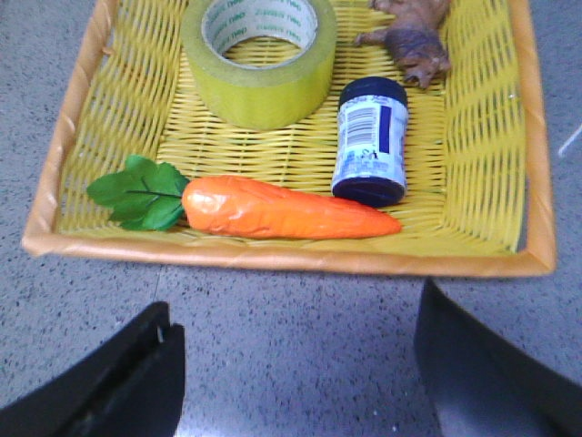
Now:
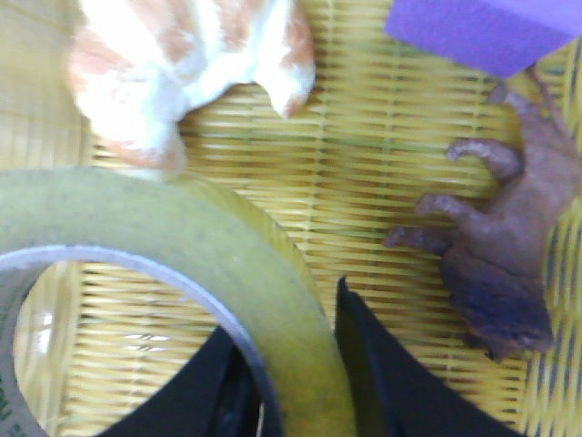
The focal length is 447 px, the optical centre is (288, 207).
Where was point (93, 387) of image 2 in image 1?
[183, 122]
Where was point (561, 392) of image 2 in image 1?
[461, 95]
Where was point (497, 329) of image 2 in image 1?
[416, 52]
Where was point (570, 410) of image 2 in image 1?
[467, 99]
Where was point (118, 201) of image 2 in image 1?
out of view
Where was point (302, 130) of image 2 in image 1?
out of view
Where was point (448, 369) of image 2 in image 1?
hidden
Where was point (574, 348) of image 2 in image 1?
[463, 69]
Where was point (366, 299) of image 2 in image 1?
[346, 73]
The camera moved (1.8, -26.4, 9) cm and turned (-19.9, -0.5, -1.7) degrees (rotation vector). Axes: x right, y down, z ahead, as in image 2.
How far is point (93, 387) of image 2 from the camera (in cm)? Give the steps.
In image 1: (183, 122)
Lens distortion: small
Corrected for the turn = (183, 122) rotated by (19.9, 0.5, 1.7) degrees = (178, -61)
Parallax in y = -61 - 387 = -448 px
Pixels from centre = -61 - 207 = -268 px
Depth = (focal length * move down - pixels from centre * move ahead) / parallax = (447 * (-26.4) - (-268) * 9) / (-448) = (-11800.8 - (-2412)) / (-448) = -9388.8 / (-448) = 21.0 cm
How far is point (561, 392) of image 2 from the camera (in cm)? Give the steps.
In image 1: (461, 95)
Lens distortion: small
Corrected for the turn = (461, 95) rotated by (19.9, 0.5, 1.7) degrees = (501, -88)
Parallax in y = -88 - 392 = -480 px
Pixels from centre = -88 - 207 = -295 px
Depth = (focal length * move down - pixels from centre * move ahead) / parallax = (447 * (-26.4) - (-295) * 9) / (-480) = (-11800.8 - (-2655)) / (-480) = -9145.8 / (-480) = 19.1 cm
